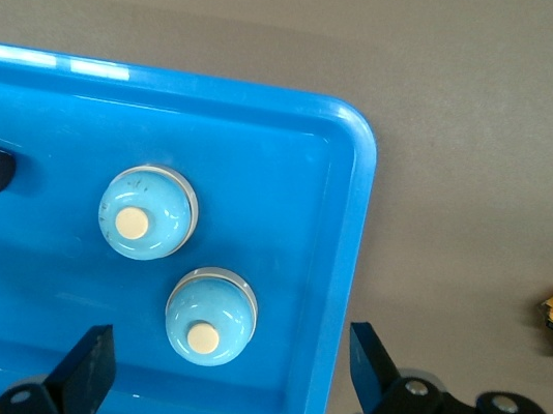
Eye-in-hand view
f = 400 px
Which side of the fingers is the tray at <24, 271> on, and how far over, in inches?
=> 6.3in to the left
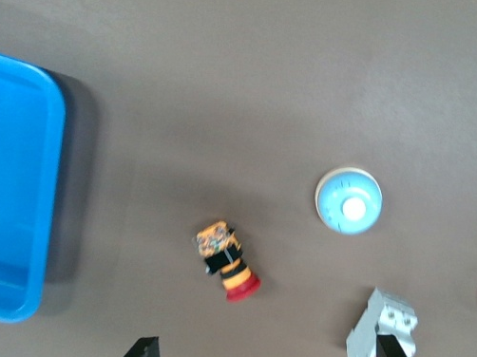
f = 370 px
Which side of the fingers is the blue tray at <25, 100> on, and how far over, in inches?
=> 9.5in to the left
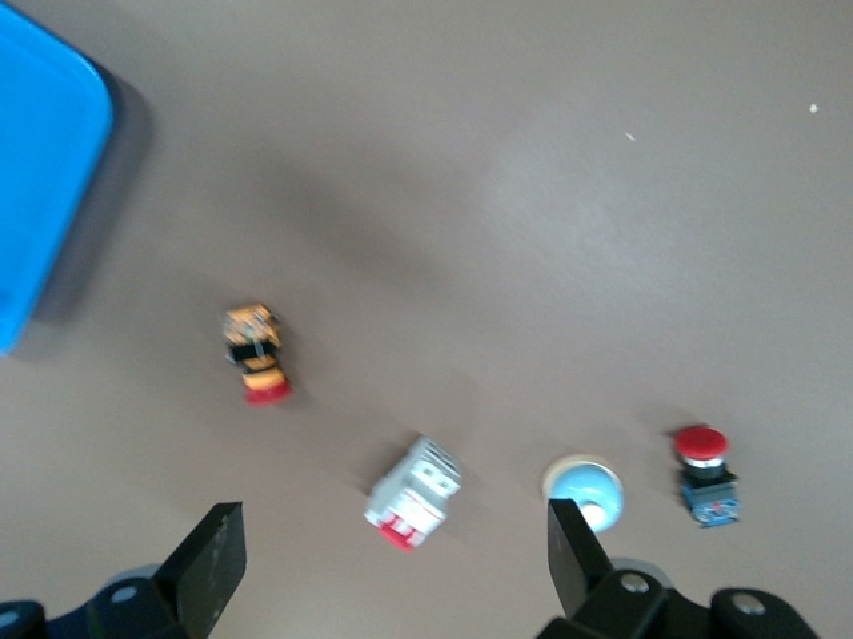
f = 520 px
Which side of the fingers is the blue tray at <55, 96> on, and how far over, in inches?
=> 10.7in to the left
